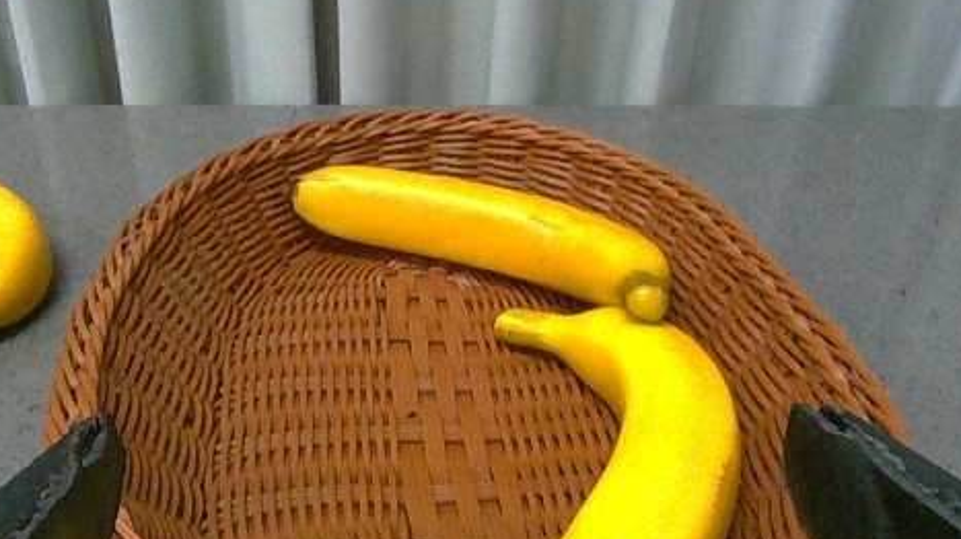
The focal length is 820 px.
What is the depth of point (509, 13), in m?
0.621
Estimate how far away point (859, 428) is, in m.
0.092
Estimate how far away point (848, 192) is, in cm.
50.8
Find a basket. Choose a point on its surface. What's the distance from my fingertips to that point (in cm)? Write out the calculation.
Where the fingertips would meet: at (427, 430), depth: about 10.0 cm
Basket: at (359, 472), depth: about 29.2 cm
Ahead = object depth - fingertip depth = 29.2 - 10.0 = 19.2 cm
Right of the fingertips: about -0.9 cm
Down from the fingertips: about 5.8 cm
Distance = sqrt(ahead^2 + right^2 + down^2) = sqrt(19.2^2 + (-0.9)^2 + 5.8^2) = 20.1 cm
